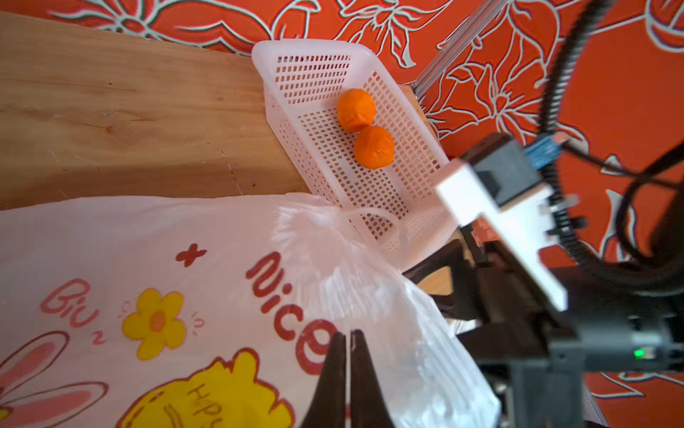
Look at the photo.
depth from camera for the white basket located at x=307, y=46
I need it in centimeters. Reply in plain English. The z-distance from the camera to the white basket located at x=307, y=46 is 37.6 cm.
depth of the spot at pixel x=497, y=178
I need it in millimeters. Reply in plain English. Measured from the camera, the spot at pixel x=497, y=178 is 129 mm away.
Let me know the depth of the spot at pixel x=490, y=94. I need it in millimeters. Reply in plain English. The spot at pixel x=490, y=94 appears at a camera distance of 635 mm.
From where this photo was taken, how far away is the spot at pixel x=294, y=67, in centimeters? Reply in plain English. In this image, the depth of the spot at pixel x=294, y=67 is roughly 37.9 cm.
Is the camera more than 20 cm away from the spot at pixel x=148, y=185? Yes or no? Yes.
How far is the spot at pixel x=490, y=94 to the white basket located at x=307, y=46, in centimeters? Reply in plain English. Straight-line distance, the spot at pixel x=490, y=94 to the white basket located at x=307, y=46: 51.4 cm.
